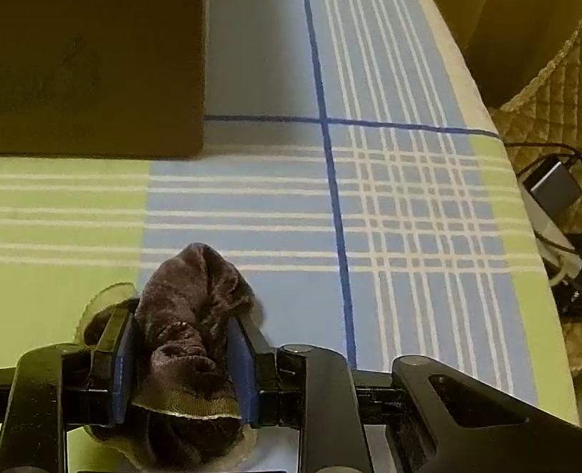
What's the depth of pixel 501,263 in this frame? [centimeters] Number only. 21.2
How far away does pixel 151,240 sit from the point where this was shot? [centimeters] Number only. 19.7
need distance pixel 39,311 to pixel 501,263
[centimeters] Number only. 18.1
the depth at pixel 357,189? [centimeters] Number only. 22.3
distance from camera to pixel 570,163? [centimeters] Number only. 58.2
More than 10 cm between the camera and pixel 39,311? Yes.
